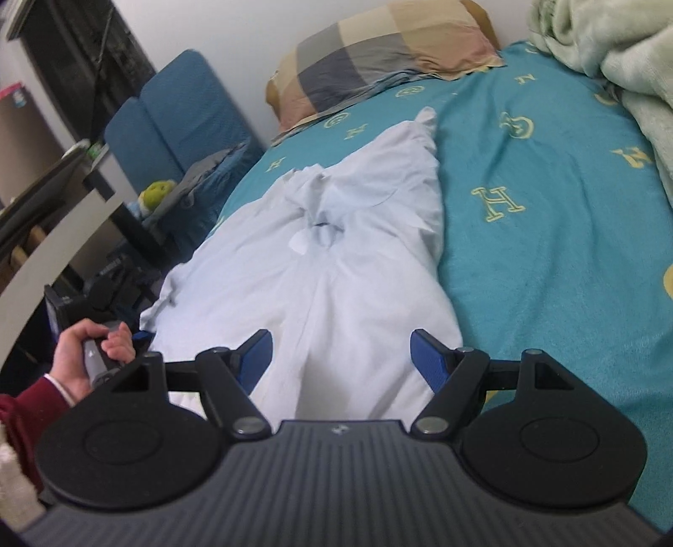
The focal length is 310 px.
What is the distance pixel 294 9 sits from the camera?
84.2cm

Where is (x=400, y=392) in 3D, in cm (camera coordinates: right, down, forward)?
(2.7, 6.2, 13.7)

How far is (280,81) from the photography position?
2.940 ft

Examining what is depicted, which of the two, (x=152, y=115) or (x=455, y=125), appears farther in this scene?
(x=152, y=115)

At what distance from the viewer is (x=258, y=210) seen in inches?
17.12

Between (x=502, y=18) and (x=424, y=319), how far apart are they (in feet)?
3.854

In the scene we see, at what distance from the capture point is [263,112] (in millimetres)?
1146

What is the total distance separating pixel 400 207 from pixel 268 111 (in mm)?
1108

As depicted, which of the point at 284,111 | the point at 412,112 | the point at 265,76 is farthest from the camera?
the point at 265,76

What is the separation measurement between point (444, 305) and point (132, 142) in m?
1.506

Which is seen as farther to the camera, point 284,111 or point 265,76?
point 265,76

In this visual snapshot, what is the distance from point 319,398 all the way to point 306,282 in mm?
111

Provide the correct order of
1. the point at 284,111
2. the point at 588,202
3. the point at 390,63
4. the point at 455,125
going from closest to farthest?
the point at 588,202 → the point at 455,125 → the point at 390,63 → the point at 284,111

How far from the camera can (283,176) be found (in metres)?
0.477

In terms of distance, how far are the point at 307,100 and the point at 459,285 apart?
78.0 cm

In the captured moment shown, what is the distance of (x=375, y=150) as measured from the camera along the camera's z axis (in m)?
0.349

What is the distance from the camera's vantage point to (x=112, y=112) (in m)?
1.214

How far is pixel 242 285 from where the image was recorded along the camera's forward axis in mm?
306

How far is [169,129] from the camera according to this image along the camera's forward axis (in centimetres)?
111.3

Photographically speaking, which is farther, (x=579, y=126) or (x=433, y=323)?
(x=579, y=126)

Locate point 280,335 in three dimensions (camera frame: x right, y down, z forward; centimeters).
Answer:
(-4.5, 5.4, 22.1)

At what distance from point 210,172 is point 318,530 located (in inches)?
40.92

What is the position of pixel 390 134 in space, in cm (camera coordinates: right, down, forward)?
(5.8, -15.5, 35.6)
